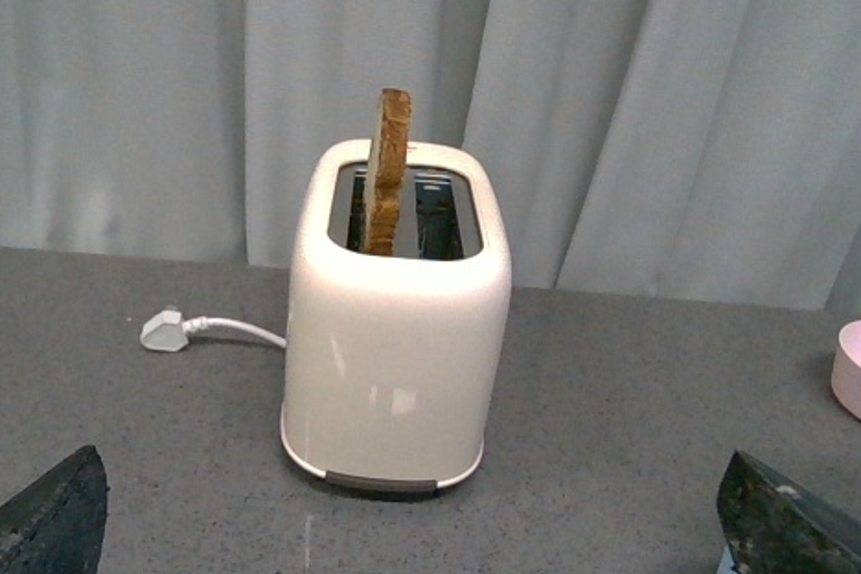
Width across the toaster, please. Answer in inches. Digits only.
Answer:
4.9
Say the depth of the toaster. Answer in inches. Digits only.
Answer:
15.9
